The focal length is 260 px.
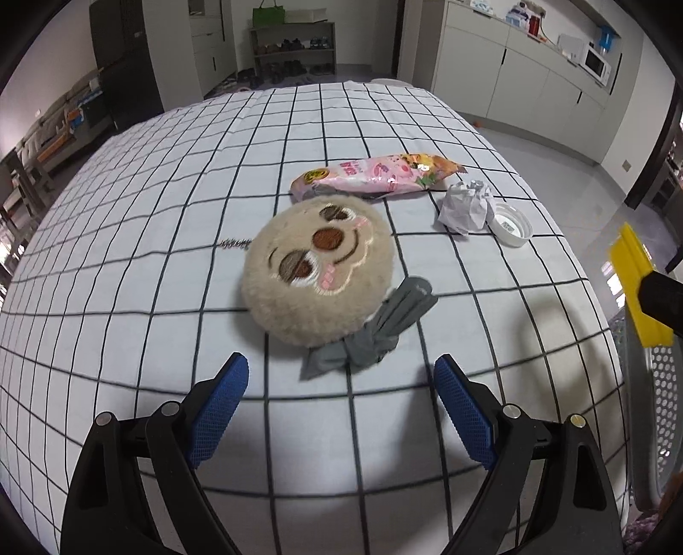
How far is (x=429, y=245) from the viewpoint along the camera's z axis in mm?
158

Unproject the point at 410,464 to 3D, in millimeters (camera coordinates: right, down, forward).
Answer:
(30, 78, 92)

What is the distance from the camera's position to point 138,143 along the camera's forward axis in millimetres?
270

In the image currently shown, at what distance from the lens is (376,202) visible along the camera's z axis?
0.177 meters

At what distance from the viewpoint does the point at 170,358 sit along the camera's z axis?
113 millimetres

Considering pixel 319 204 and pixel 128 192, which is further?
pixel 128 192

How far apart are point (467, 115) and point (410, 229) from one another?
168.2 cm

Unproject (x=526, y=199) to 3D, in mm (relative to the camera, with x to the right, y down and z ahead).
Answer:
(176, -83, 194)

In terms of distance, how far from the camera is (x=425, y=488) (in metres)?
0.085

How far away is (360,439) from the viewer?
3.90 inches

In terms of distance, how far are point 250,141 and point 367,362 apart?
244 mm

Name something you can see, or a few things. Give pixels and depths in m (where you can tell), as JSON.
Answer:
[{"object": "crumpled white paper", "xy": [465, 205], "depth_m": 0.150}, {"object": "pink snack wrapper", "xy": [376, 175], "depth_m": 0.165}, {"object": "small clear round cup", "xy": [512, 224]}, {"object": "grey knotted rag", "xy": [376, 337], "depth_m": 0.109}]

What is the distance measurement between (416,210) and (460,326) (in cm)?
8.8

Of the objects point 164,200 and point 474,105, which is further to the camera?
point 474,105

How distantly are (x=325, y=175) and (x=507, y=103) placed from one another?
5.963 feet

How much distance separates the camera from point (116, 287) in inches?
5.30

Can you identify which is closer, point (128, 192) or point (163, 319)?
point (163, 319)

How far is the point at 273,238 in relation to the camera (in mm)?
108
